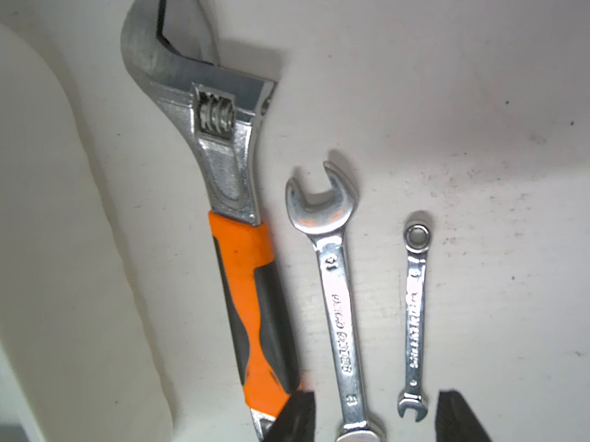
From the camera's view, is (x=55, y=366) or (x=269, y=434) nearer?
(x=269, y=434)

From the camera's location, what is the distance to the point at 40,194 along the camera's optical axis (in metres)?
0.15

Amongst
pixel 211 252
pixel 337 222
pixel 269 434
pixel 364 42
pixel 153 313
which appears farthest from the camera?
pixel 153 313

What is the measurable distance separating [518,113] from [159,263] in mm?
170

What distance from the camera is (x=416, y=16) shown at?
0.12 m

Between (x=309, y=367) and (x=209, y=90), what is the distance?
127 mm

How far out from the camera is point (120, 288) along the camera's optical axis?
186 mm

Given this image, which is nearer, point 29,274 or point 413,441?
point 29,274

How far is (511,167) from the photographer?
0.13m

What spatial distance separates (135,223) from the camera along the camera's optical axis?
0.597ft

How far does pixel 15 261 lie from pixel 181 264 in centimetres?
5.9

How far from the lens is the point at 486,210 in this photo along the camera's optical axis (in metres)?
0.13

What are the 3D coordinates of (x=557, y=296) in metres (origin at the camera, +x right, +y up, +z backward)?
(0.114, -0.031, -0.135)

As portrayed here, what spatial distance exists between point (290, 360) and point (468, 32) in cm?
14.9

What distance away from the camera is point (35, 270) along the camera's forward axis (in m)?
0.14

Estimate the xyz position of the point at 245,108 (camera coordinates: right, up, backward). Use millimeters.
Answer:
(-17, 39, -137)

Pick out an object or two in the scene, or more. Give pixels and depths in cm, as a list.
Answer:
- orange-handled adjustable wrench (236, 222): 15.5 cm

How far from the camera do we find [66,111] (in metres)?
0.17
